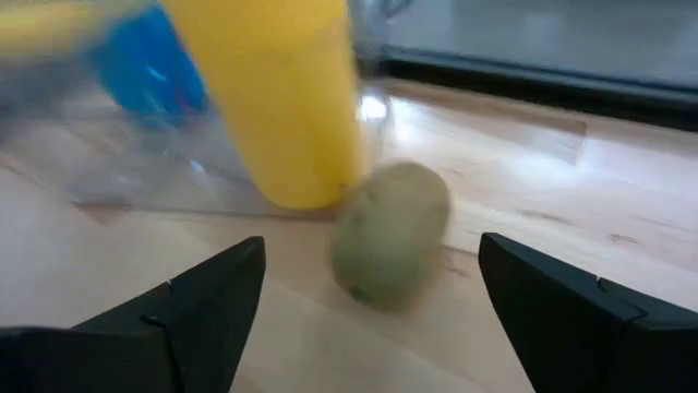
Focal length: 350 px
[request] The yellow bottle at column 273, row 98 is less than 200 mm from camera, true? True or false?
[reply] true
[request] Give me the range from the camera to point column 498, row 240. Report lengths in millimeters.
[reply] roughly 99 mm
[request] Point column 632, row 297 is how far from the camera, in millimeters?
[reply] roughly 68 mm
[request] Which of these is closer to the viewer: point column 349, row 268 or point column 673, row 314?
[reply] point column 673, row 314
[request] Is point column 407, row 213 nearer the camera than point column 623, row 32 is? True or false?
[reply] true
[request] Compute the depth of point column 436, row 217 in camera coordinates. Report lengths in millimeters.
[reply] roughly 153 mm
